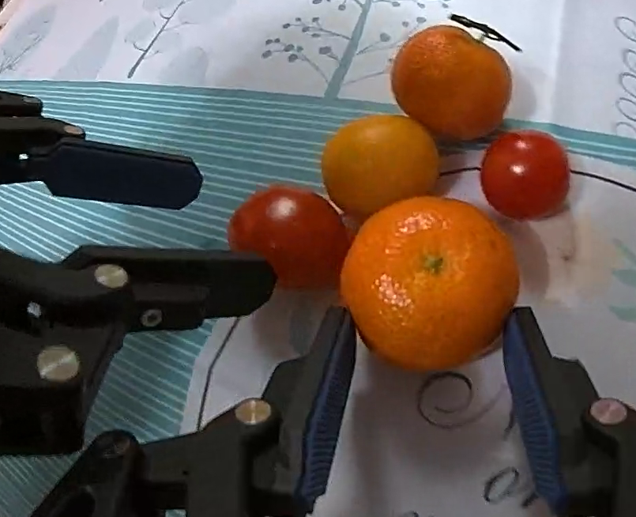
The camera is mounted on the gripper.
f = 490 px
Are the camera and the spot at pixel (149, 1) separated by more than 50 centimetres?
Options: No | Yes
No

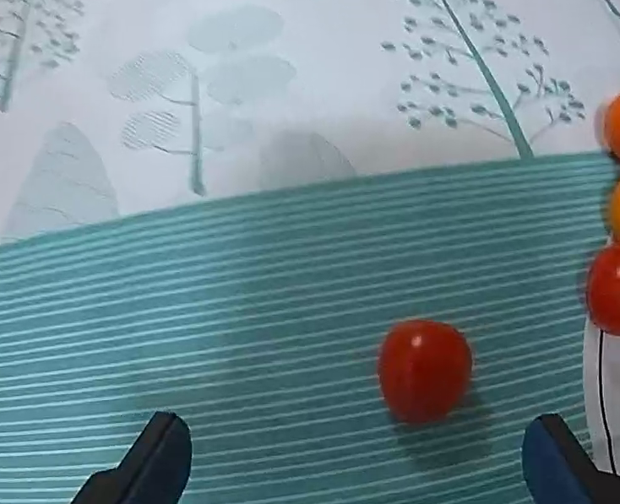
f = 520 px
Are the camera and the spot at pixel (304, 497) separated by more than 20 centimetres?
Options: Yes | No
No

